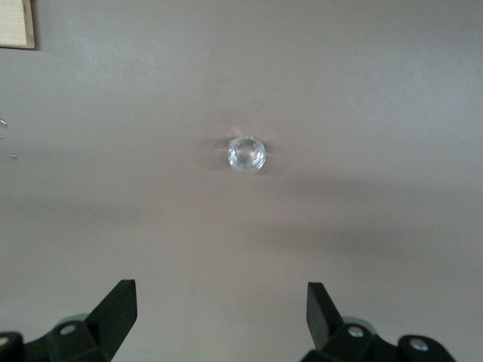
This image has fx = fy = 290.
<question>In the image from the wrist camera, what shift lines the gripper up on the wooden cutting board located at <17, 30>? I need it in m.</question>
<answer>Left: 0.281 metres, up: 0.231 metres.</answer>
<question>In the direction the gripper is pointing, how far off is the wooden cutting board located at <17, 30>? I need it in m.</question>
<answer>About 0.245 metres.</answer>
